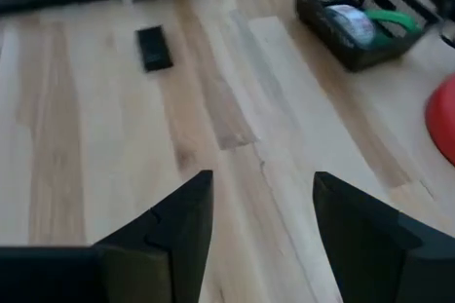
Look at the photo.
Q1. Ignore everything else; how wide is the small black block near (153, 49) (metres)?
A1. 0.033 metres or so.

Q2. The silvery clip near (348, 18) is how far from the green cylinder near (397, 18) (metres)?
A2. ~0.065 metres

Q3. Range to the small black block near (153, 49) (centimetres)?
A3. Around 37.0 centimetres.

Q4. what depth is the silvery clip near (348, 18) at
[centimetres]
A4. 34.1 centimetres, roughly.

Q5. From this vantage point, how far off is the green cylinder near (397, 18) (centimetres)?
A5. Roughly 35.9 centimetres.

